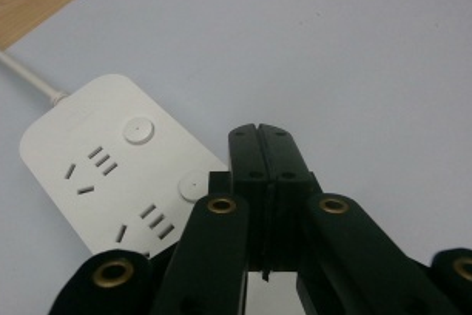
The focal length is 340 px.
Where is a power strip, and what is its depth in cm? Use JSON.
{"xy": [121, 165], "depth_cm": 15.6}
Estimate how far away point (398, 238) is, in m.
0.162
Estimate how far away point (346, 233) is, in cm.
6.8
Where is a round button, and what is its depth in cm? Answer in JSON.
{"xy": [138, 130], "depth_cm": 16.1}
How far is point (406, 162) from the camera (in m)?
0.178
